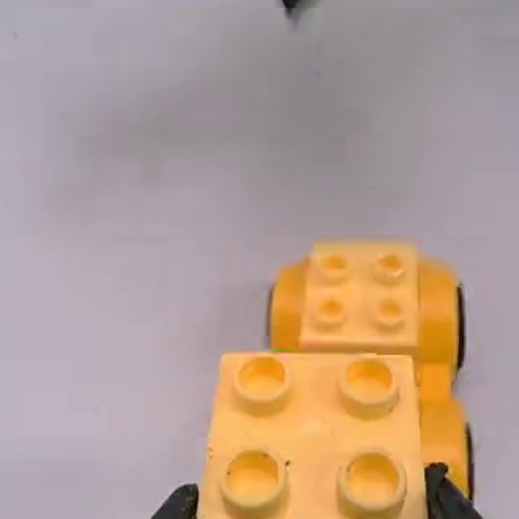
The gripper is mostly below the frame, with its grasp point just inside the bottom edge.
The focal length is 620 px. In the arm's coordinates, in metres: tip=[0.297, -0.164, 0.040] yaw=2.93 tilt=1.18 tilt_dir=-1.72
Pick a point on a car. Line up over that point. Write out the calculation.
Car: pixel (439, 321)
Spot straight below the gripper: (311, 515)
Offset right in the picture ≈ 0.028 m
Offset up in the picture ≈ 0.067 m
Picture right, in the arm's axes = (cos(yaw), sin(yaw)) = (cos(2.93), sin(2.93)) = (-0.978, 0.210)
Picture up, in the arm's axes = (-sin(yaw), cos(yaw)) = (-0.210, -0.978)
Move = offset right * picture right + offset up * picture up = 0.028 * (-0.978, 0.210) + 0.067 * (-0.210, -0.978) = (-0.041, -0.060) m
Target = tip + move = (0.297, -0.164) + (-0.041, -0.060) = (0.256, -0.224) m
Distance to move = sqrt((-0.041)^2 + (-0.060)^2) = 0.073 m
Already lined up (within 0.02 m)? 0.073 >= 0.02, so no
